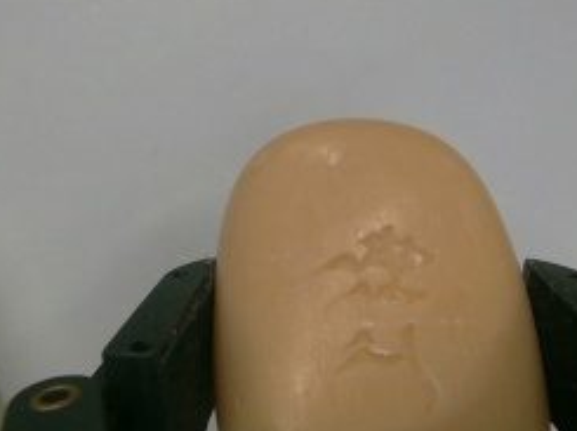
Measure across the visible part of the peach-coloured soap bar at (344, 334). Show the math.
Real size ≈ 5.1 cm
Edge pixels: (215, 334), (533, 334)
Size in the image = 533 − 215 = 318 px
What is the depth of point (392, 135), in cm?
9.3
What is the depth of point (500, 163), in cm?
20.6
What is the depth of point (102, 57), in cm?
23.6
